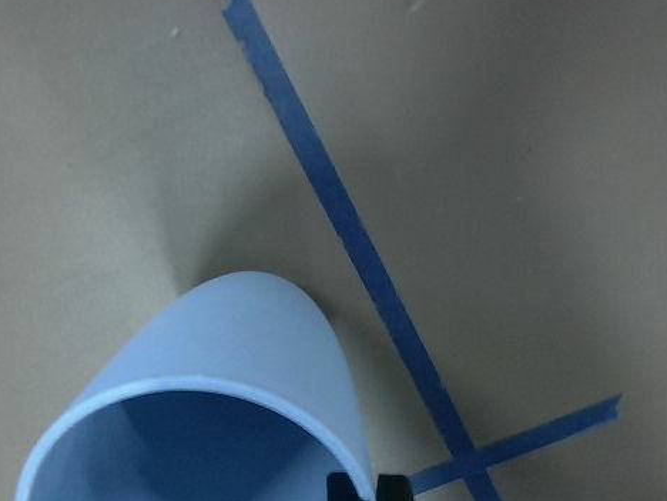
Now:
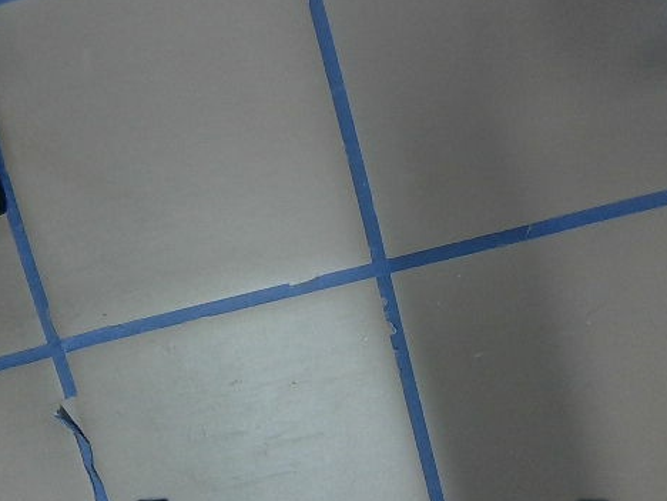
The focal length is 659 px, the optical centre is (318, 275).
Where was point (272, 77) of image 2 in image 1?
out of view
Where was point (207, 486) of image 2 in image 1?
[5, 405]
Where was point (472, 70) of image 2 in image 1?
out of view
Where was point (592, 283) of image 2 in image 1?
out of view
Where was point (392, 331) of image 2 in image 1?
[240, 49]
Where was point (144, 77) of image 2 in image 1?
out of view
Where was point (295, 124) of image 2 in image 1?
out of view
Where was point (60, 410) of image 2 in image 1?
out of view
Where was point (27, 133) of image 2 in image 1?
out of view
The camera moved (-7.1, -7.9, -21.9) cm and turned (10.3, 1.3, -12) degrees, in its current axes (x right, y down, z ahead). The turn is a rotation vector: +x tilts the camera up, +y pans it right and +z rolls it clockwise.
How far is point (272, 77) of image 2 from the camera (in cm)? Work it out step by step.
Match in image 1: out of view, so can't triangulate
Estimated depth ≈ 44.0 cm
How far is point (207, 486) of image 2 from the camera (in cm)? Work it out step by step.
Match in image 1: (5, 405)
Lens distortion: small
With the camera's turn undone = (5, 405) rotated by (-10.3, -1.3, 12) degrees = (-62, 460)
Shift in x = -62 − 207 = -269 px
Pixels from centre = -62 − 318 = -380 px
Depth = (focal length × move right − pixels from centre × move ahead) / shift = (659 × (-7.1) − (-380) × (-21.9)) / (-269) = (-4678.9 − 8322) / (-269) = -13000.9 / (-269) = 48.3 cm
